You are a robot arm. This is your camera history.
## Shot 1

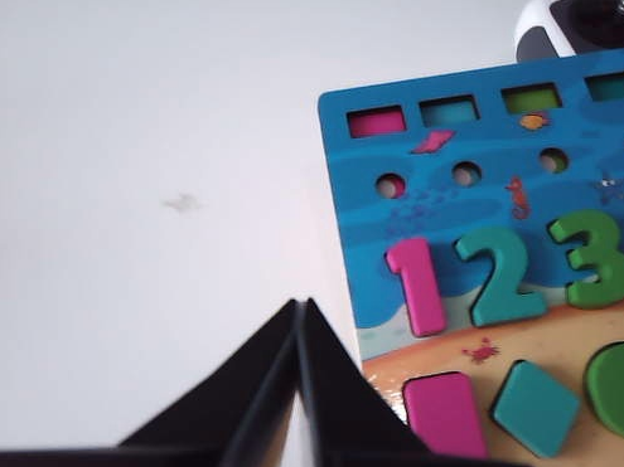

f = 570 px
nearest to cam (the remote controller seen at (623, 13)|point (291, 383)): point (291, 383)
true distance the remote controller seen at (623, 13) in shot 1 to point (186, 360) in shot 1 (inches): 11.4
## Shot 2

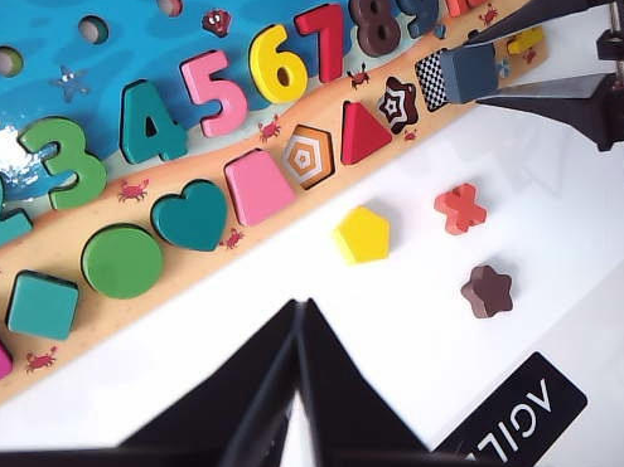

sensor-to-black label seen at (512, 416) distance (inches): 16.4
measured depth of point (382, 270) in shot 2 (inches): 13.7
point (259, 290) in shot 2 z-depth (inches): 12.2
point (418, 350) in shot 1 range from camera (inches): 8.4
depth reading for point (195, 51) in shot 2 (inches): 11.1
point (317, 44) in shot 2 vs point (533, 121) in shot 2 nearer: point (317, 44) in shot 2
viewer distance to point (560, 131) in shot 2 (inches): 17.0
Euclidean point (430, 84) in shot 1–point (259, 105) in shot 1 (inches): 5.2
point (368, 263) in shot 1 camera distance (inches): 8.9
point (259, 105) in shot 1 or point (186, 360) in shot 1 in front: point (186, 360) in shot 1
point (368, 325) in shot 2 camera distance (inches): 13.2
